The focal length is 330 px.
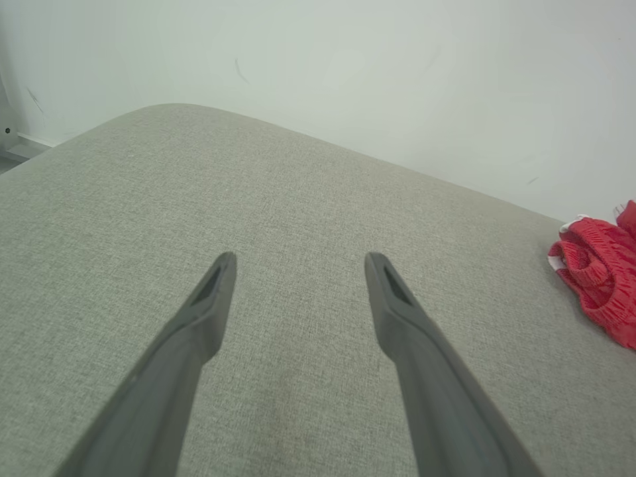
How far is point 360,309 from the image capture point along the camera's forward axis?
21.1 cm

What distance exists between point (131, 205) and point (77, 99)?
580 mm

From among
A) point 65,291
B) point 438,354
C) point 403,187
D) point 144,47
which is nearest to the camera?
point 438,354

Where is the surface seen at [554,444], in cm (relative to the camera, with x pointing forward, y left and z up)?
(18.0, -12.9, -11.3)

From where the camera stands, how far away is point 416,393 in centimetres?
6.8

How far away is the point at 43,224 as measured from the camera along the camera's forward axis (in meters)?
0.20

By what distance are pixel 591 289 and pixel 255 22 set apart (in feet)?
1.82

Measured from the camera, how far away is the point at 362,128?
57.7 centimetres

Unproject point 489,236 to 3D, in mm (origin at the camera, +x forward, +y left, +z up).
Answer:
(324, -167, 2)

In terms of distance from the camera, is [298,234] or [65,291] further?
[298,234]

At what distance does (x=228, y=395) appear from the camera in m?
0.16

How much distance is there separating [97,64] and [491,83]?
2.307 feet

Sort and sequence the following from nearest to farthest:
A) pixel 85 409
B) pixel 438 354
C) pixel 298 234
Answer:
pixel 438 354 → pixel 85 409 → pixel 298 234

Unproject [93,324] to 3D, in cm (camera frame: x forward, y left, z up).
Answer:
(16.4, 12.0, -4.6)

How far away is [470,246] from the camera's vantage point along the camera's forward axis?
0.979 ft

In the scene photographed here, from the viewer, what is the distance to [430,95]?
20.96 inches

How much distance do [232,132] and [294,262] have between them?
22.0 cm

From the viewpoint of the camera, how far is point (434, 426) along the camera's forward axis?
0.195ft

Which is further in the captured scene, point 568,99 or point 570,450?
point 568,99

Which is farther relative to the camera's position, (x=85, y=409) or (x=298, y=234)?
(x=298, y=234)

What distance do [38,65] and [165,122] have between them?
49.5cm

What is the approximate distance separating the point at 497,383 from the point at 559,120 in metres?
0.52

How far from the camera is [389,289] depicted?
0.282 feet
